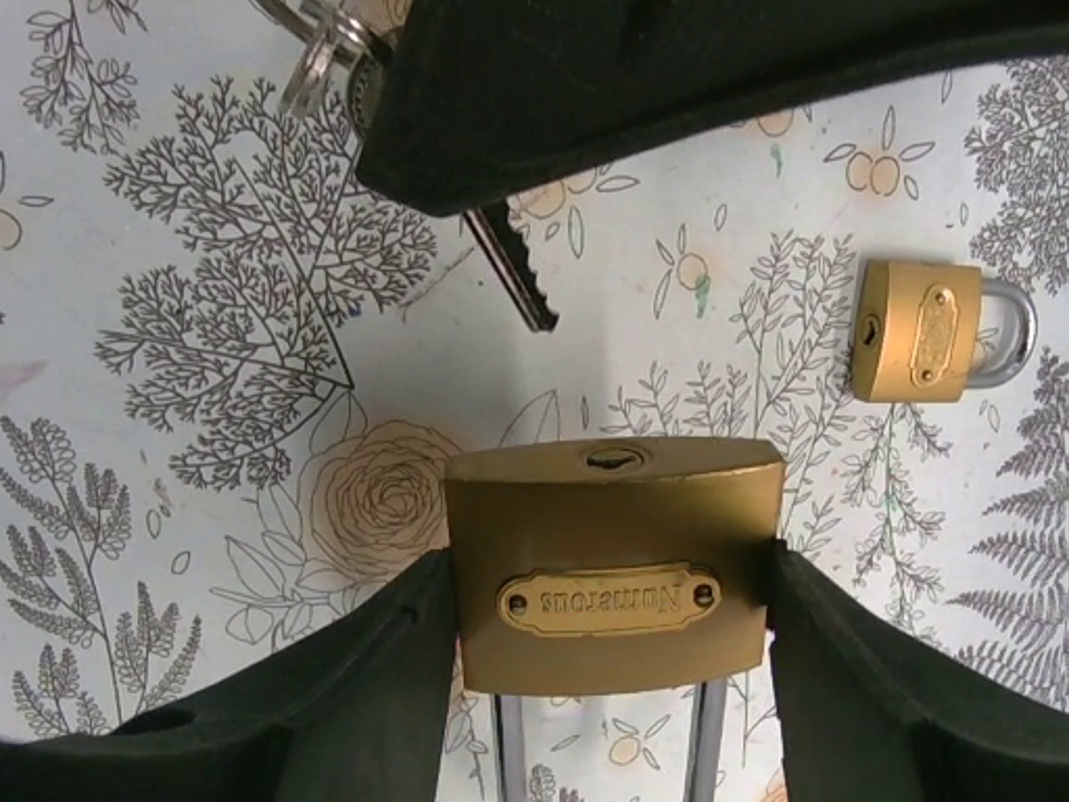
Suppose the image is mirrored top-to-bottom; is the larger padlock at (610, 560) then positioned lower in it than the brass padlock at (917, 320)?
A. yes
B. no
B

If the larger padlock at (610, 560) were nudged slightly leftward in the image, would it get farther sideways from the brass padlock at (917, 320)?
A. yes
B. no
A

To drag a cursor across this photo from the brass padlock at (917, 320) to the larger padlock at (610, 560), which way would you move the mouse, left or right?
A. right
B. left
B

